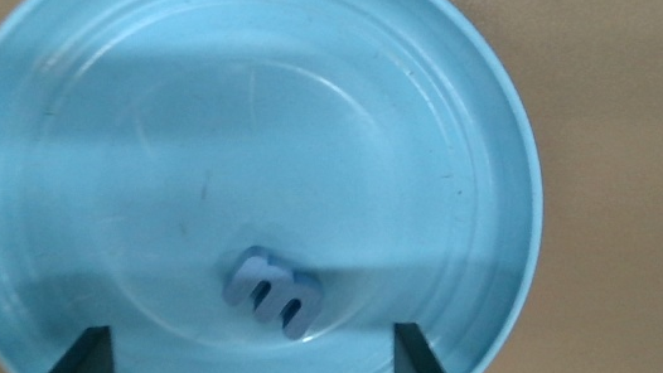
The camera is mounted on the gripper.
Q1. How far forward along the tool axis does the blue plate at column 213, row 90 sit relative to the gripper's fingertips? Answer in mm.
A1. 13 mm.

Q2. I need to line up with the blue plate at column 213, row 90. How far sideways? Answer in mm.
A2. Left by 14 mm.

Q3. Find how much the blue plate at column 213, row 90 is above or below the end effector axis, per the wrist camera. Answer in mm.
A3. Up by 82 mm.

